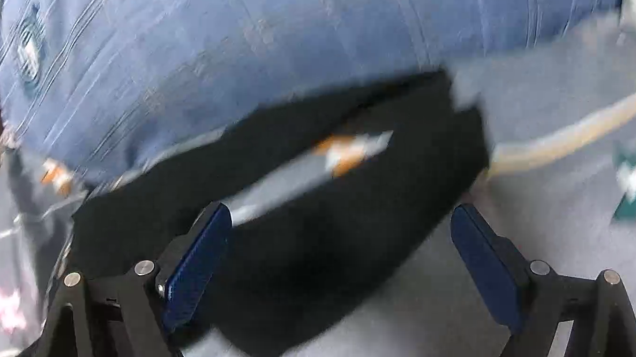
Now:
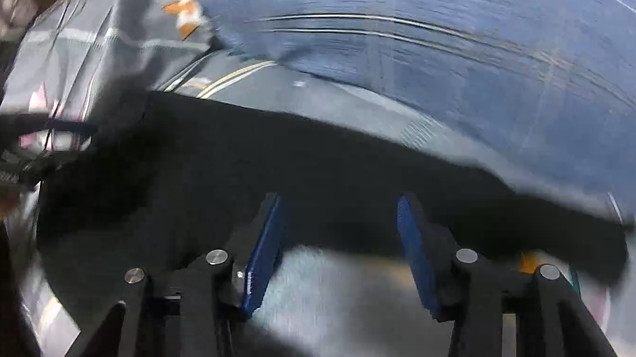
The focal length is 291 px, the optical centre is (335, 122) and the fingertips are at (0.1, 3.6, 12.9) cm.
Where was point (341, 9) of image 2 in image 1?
[130, 103]
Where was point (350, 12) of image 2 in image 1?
[135, 102]
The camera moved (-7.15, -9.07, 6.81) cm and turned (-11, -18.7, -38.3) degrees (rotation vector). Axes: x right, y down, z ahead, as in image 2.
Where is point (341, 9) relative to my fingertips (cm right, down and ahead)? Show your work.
In image 1: (130, 103)
Lens distortion: too large to triangulate
Depth by eye ≈ 25.2 cm
Right of the camera ≈ 0.6 cm
Down from the camera ≈ -10.4 cm
From the fingertips = (right, down, depth) - fingertips = (0.6, -10.4, 25.2) - (0.1, 3.6, 12.9) = (0.5, -14.0, 12.3) cm
Between the fingers? no
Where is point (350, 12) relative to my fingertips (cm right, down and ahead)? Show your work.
In image 1: (135, 102)
Lens distortion: too large to triangulate
Depth by eye ≈ 24.9 cm
Right of the camera ≈ 1.3 cm
Down from the camera ≈ -9.9 cm
From the fingertips = (right, down, depth) - fingertips = (1.3, -9.9, 24.9) - (0.1, 3.6, 12.9) = (1.2, -13.5, 12.0) cm
Between the fingers? no
